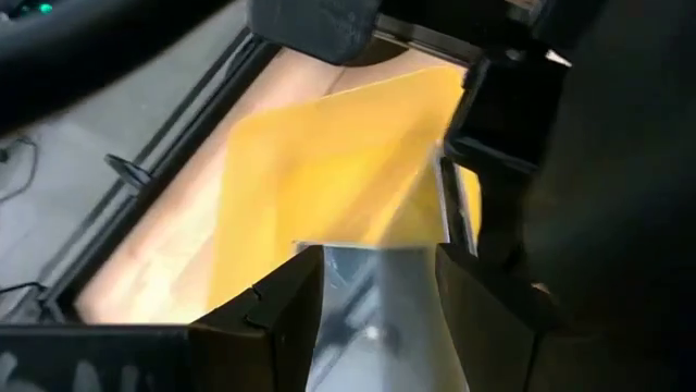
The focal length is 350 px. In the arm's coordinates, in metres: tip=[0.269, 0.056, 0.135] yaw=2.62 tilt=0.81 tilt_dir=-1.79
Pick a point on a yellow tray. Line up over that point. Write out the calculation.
Yellow tray: at (325, 163)
Going straight down, the gripper lands at: (432, 311)
Error right in the picture ≈ -0.081 m
Error up in the picture ≈ 0.127 m
Picture right, in the arm's axes = (cos(yaw), sin(yaw)) = (cos(2.62), sin(2.62)) = (-0.867, 0.498)
Picture up, in the arm's axes = (-sin(yaw), cos(yaw)) = (-0.498, -0.867)
Move = error right · picture right + error up · picture up = -0.081 · (-0.867, 0.498) + 0.127 · (-0.498, -0.867) = (0.007, -0.150) m
Goal = tip + move = (0.269, 0.056) + (0.007, -0.150) = (0.276, -0.094) m
Distance to move = √(0.007² + (-0.150)²) = 0.150 m
Lined up already (within 0.02 m)? 0.150 ≥ 0.02, so no
